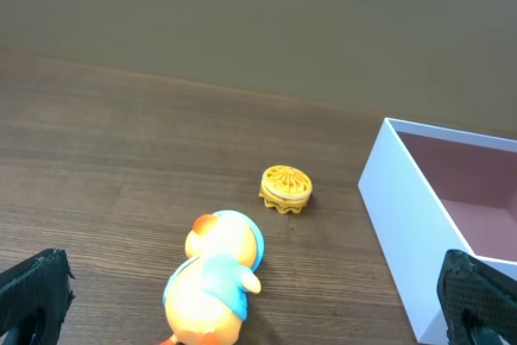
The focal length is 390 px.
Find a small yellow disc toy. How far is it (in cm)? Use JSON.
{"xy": [287, 187], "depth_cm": 38.0}
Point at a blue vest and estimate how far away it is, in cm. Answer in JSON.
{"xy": [214, 286], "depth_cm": 23.4}
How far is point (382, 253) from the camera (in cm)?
35.7
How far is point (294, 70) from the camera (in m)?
0.618
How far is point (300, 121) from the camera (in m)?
0.564
